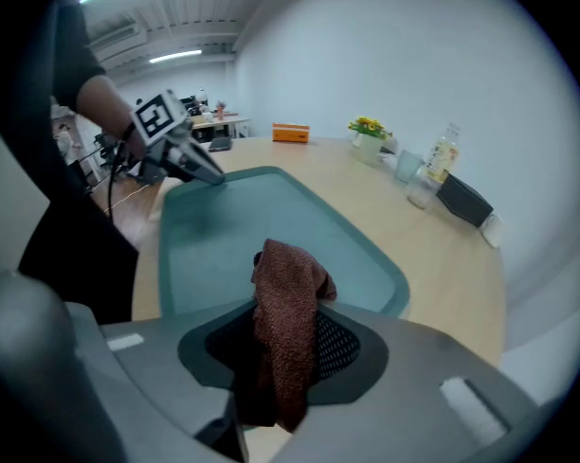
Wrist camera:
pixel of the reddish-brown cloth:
x=285, y=301
